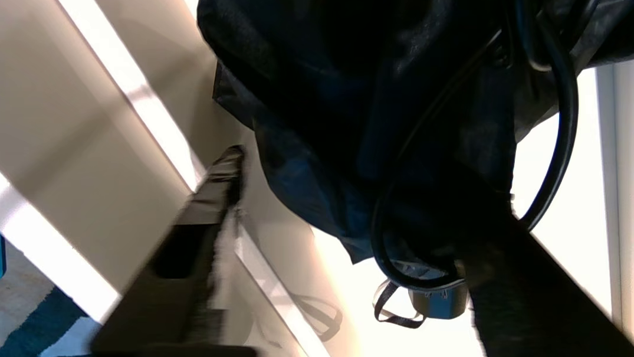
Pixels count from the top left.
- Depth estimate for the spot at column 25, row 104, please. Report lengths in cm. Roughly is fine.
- About 10 centimeters.
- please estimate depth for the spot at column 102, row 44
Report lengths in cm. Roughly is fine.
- Roughly 13 centimeters.
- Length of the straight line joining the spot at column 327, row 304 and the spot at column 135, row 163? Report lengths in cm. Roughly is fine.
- Just about 16 centimeters.
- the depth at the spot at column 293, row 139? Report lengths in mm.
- Roughly 114 millimeters.
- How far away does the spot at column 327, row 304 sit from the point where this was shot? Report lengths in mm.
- Depth: 246 millimeters.
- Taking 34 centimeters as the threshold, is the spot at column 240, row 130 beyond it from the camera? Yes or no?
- No
